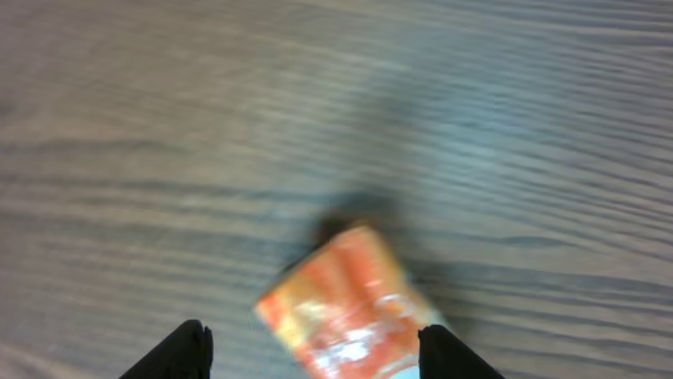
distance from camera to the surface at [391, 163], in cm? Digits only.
17.8
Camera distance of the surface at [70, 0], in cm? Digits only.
19.2
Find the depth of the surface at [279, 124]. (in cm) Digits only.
18.3
